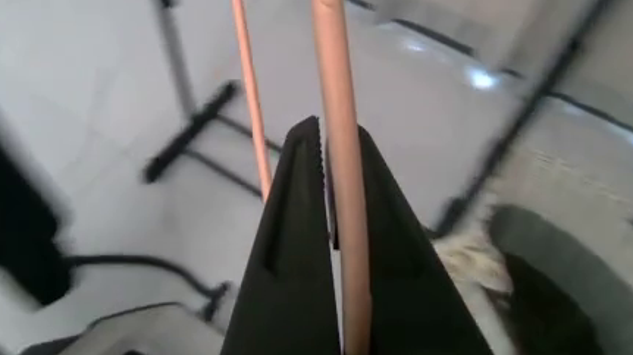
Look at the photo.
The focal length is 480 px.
Pixel [107, 150] lies at roughly 4 feet from the camera.
Pixel [204, 40] lies at roughly 5 feet from the camera.
Pixel [419, 77] lies at roughly 5 feet from the camera.
Pixel [3, 118] lies at roughly 4 feet from the camera.
Pixel [567, 302] lies at roughly 3 feet from the camera.
